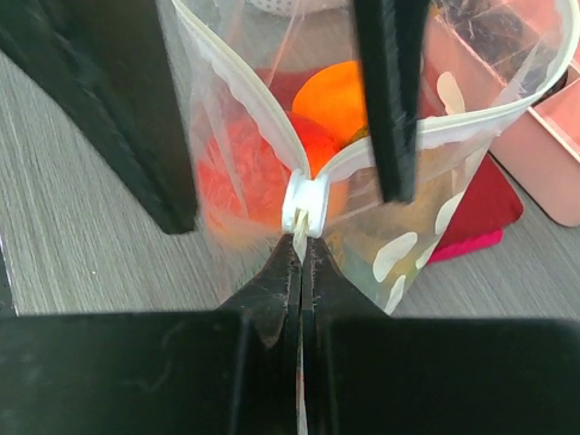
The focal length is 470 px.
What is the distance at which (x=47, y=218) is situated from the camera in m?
0.387

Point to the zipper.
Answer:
(227, 74)

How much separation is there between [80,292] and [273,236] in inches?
9.54

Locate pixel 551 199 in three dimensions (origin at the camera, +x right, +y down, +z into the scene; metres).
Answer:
(0.257, -0.017, 0.444)

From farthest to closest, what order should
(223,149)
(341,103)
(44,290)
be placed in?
1. (44,290)
2. (341,103)
3. (223,149)

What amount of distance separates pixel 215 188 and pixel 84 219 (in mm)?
226

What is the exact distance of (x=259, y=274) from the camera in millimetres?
108

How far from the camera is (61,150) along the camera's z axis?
41.4 cm

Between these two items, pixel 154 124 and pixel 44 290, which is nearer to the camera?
pixel 154 124

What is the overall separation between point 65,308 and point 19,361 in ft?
1.193

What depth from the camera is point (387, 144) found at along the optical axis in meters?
0.090

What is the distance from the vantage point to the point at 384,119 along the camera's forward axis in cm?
8.6

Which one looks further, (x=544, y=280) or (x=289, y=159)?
(x=544, y=280)

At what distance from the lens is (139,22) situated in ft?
0.322

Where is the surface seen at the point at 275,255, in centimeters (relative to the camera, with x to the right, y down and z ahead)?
(-0.4, 1.0, 12.3)

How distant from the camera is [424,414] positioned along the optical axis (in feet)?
0.103

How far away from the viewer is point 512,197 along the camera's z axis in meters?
0.436

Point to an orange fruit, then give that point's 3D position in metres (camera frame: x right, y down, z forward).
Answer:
(334, 98), at (0.025, -0.066, 0.253)

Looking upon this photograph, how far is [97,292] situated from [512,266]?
0.365 metres
